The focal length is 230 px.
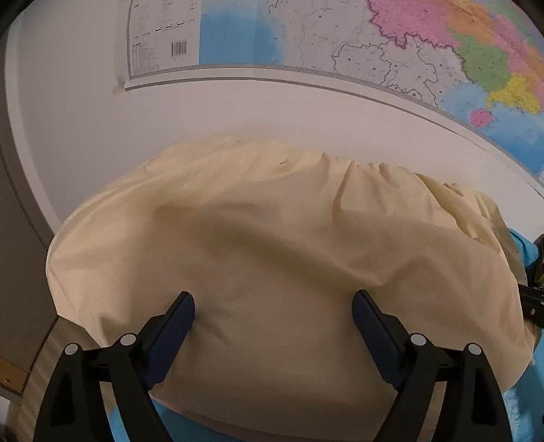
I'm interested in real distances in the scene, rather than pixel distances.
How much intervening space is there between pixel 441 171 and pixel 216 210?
0.885 feet

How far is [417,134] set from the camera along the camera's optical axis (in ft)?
0.68

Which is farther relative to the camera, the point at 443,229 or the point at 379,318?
the point at 443,229

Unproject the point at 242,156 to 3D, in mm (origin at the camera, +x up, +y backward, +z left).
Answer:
(60, -200, 28)

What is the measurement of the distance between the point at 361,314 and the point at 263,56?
24.9 centimetres

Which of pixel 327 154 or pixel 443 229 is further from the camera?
pixel 327 154

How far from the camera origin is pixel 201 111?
0.822ft

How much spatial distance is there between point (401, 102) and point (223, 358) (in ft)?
0.90

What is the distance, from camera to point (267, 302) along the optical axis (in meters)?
0.11

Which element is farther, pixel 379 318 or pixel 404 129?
pixel 404 129

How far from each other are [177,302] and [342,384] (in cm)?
8.6

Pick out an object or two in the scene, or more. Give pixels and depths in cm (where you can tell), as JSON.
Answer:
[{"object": "large coloured wall map", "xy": [381, 38]}, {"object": "cream-yellow garment", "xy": [272, 246], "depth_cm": 12.7}, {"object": "white wall", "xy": [89, 111]}]

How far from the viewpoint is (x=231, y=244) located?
5.19 inches

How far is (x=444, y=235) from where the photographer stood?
0.12 m

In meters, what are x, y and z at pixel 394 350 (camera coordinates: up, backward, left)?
(-0.047, -0.064, -0.046)

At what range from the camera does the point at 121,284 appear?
0.11 m

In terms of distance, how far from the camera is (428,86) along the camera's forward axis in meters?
0.17

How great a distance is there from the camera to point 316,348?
9.3 cm
